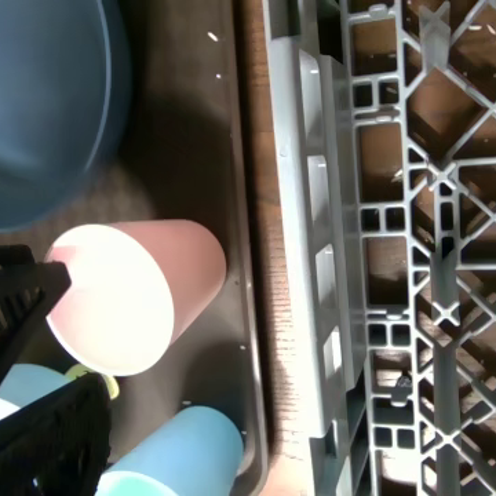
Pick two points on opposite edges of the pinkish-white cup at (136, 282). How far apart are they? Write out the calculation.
Real size ≈ 7.3 cm
Edges: (134, 223), (140, 371)
Apparent size = √((140 - 134)² + (371 - 223)²) = 148 px
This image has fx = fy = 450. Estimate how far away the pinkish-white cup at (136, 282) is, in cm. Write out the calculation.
Depth = focal length · real size / apparent size = 450 · 7.3 / 148 = 22.2 cm
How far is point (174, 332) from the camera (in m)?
0.214
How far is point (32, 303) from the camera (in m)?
0.207
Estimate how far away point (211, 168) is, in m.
0.278
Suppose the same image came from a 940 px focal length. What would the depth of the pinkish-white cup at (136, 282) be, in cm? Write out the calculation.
Depth = focal length · real size / apparent size = 940 · 7.3 / 148 = 46.4 cm
